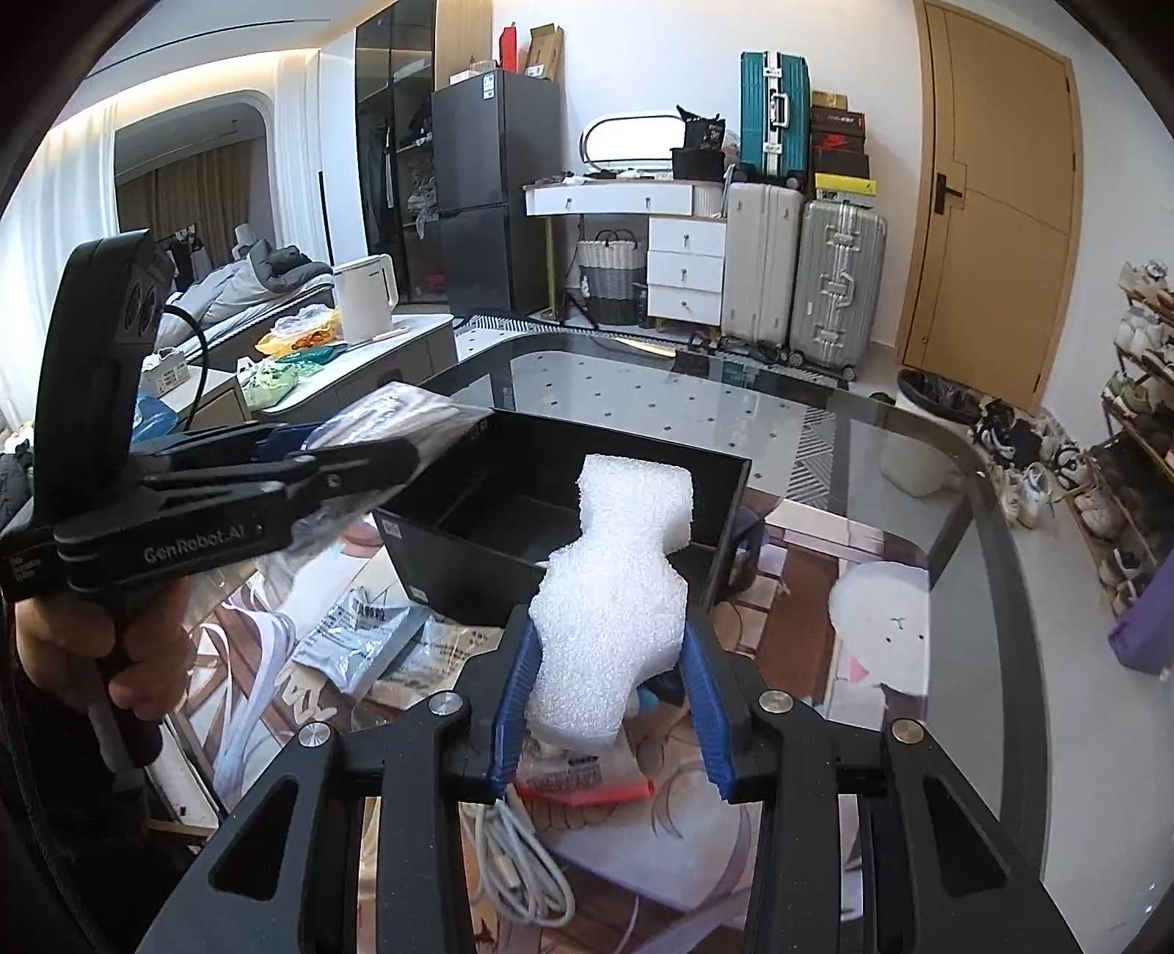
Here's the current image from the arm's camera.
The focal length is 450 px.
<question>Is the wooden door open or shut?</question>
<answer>The wooden door is shut.</answer>
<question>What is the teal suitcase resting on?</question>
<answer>The teal suitcase is resting on top of other upright luggage.</answer>
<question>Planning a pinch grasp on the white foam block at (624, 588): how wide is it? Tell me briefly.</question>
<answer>Approximately 3.9 cm.</answer>
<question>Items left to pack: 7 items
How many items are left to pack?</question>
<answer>There are 7 items left to pack.</answer>
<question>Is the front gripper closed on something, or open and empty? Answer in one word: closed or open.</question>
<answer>Closed</answer>
